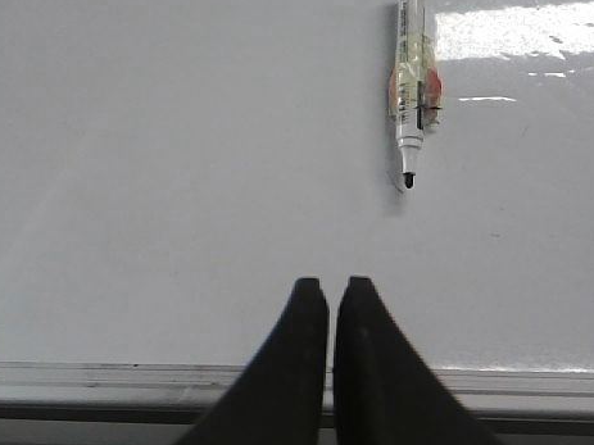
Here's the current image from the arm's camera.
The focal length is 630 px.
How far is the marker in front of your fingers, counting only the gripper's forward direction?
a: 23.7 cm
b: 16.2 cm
a
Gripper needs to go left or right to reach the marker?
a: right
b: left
a
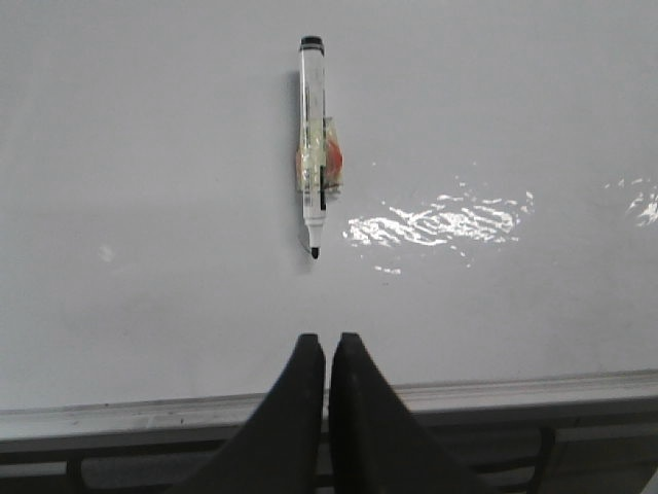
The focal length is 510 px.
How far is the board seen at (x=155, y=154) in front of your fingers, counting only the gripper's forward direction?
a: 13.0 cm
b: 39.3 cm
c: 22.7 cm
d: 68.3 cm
c
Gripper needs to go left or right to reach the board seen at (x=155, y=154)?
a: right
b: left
b
